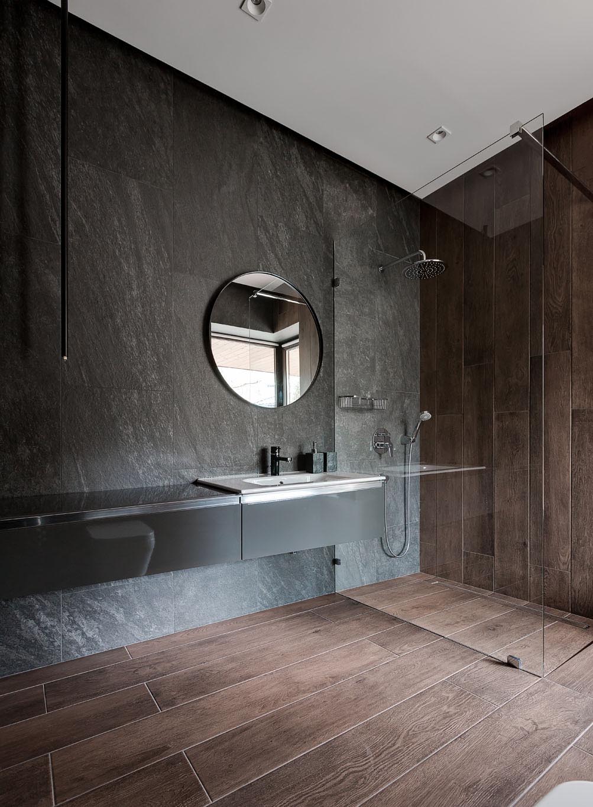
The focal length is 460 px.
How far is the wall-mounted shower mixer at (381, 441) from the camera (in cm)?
278.9
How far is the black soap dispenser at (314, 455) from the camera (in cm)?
282.4
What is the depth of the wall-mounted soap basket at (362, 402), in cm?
294.5
